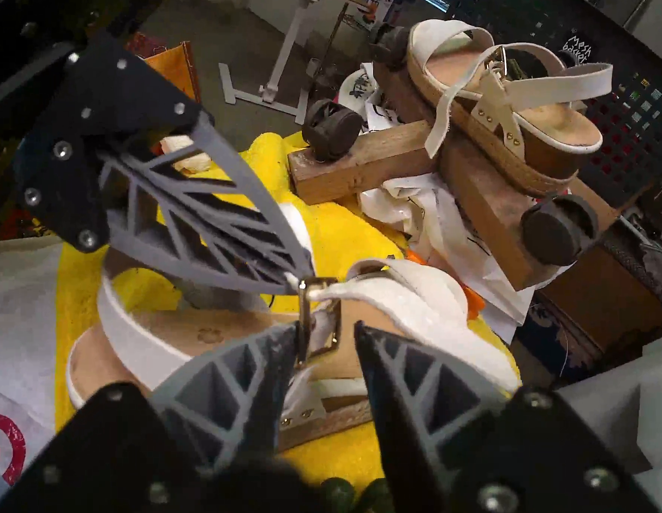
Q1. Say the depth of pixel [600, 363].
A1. Approx. 151.7 centimetres.

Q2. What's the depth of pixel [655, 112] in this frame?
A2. Approx. 46.4 centimetres.

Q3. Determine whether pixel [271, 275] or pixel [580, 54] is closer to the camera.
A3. Pixel [271, 275].

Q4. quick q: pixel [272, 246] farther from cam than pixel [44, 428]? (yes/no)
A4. No.

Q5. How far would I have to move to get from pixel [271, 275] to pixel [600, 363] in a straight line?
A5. Approx. 193.2 centimetres.

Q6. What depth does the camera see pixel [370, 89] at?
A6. Approx. 46.9 centimetres.

